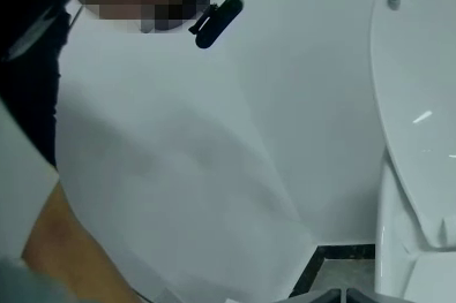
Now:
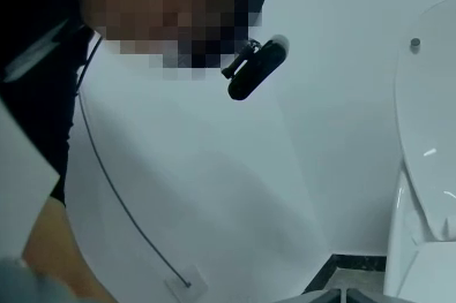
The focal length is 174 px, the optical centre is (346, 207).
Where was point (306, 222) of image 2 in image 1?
[286, 217]
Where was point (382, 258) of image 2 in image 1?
[370, 246]
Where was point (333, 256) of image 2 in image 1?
[318, 248]
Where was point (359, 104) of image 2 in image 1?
[330, 81]
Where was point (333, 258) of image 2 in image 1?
[319, 251]
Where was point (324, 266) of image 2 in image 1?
[311, 261]
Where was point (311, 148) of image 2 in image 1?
[281, 135]
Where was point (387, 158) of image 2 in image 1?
[366, 140]
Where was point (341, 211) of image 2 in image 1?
[321, 201]
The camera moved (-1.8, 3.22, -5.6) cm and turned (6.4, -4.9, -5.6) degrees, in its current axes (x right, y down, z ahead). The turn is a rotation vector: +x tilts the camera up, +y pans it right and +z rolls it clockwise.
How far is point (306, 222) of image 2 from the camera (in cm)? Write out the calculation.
Same point in image 1: (286, 217)
Lens distortion: small
Without the rotation = (286, 217) rotated by (-6.4, 4.9, 5.6) degrees = (300, 231)
Disparity in y = 231 - 222 = 9 px, too small to triangulate
Depth ~ 78.2 cm
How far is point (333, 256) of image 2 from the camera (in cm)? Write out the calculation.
Same point in image 1: (318, 248)
Lens distortion: small
Without the rotation = (318, 248) rotated by (-6.4, 4.9, 5.6) degrees = (328, 266)
Disparity in y = 266 - 256 = 10 px
Pixels from centre = 266 - 207 = 59 px
Depth = (focal length * move down - pixels from centre * move ahead) / disparity = (174 * 3.22 - 59 * (-5.6)) / 10 = (560.28 - (-330.4)) / 10 = 890.68 / 10 = 89.1 cm
